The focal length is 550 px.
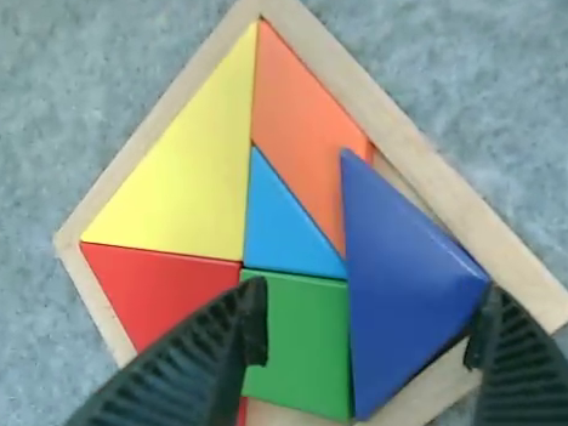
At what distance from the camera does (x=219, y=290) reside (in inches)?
6.20

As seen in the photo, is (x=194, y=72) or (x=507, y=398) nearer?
(x=507, y=398)

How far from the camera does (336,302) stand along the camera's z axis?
138 mm

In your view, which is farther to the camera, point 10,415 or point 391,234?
point 10,415

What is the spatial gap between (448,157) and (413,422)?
6.5 cm

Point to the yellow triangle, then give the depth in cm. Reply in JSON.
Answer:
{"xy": [182, 175], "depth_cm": 16.6}

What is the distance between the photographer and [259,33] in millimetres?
153

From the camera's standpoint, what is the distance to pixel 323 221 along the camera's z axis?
0.460 feet

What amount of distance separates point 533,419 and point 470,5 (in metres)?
0.093

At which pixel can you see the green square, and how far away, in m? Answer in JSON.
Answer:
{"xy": [304, 345], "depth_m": 0.144}

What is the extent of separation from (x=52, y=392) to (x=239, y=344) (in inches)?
5.29

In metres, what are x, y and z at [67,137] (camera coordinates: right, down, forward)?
(-0.082, -0.029, 0.212)

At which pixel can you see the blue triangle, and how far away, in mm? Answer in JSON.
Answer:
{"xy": [401, 279], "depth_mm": 129}

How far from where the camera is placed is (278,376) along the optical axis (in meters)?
0.148

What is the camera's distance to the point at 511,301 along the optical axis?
112mm

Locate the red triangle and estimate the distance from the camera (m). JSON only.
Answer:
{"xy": [153, 290], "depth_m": 0.172}

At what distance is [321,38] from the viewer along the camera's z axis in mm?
143

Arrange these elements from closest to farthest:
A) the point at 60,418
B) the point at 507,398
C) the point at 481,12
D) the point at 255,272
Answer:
1. the point at 507,398
2. the point at 481,12
3. the point at 255,272
4. the point at 60,418

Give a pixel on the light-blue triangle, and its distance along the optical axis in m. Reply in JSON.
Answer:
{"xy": [279, 222], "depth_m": 0.146}

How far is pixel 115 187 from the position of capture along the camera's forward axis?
183 millimetres

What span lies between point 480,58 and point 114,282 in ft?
0.424

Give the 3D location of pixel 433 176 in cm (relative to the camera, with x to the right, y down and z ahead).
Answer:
(3.5, -0.9, 12.7)
